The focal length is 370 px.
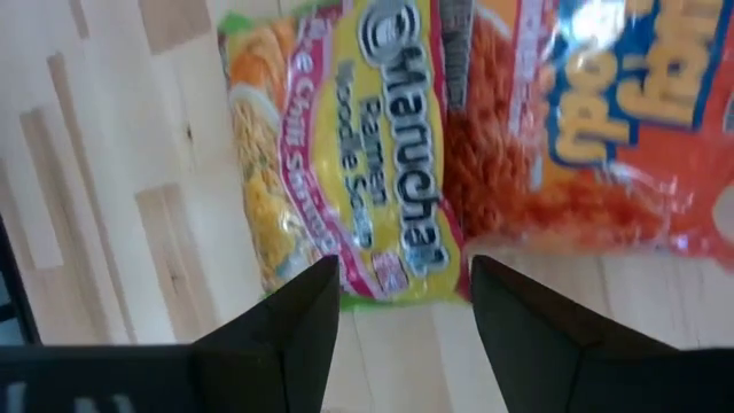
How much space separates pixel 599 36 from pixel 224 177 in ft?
0.62

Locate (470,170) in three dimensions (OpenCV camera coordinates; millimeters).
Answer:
(36, -14, 133)

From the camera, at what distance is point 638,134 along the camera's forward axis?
4.49 inches

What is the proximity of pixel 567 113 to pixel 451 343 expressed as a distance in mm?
122

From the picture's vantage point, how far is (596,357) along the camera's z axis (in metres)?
0.05

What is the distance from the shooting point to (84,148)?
245 mm

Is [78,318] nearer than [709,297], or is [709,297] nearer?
[709,297]

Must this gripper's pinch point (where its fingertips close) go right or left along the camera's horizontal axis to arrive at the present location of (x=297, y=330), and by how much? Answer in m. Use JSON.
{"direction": "left", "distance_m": 0.023}

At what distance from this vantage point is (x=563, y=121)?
12.0cm

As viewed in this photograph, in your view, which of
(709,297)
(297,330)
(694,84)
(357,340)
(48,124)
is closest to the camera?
(297,330)

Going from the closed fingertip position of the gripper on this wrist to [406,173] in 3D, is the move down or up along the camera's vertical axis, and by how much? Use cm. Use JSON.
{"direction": "up", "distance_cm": 3.0}

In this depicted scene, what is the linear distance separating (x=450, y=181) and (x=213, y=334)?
9.5 cm

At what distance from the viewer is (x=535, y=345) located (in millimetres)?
70

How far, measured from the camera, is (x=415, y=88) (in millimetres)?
119

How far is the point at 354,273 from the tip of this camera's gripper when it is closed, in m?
0.04

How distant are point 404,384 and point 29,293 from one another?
30.3 centimetres

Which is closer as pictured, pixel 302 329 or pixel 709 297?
pixel 302 329

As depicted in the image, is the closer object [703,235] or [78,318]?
[703,235]

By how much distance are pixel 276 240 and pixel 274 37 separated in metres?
0.08

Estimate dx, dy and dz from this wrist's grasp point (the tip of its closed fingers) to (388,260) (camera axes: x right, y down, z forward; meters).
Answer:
(-0.004, 0.000, 0.023)

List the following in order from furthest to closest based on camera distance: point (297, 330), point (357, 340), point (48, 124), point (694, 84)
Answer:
1. point (48, 124)
2. point (357, 340)
3. point (694, 84)
4. point (297, 330)

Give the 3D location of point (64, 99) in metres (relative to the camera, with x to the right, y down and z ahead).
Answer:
(-0.203, -0.073, 0.243)

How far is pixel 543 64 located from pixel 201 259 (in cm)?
21.0

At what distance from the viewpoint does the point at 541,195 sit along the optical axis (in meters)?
0.12

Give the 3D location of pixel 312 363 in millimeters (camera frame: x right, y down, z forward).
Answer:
(-12, 32, 75)

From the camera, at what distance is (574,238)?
0.411 feet

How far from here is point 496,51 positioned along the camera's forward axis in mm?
125
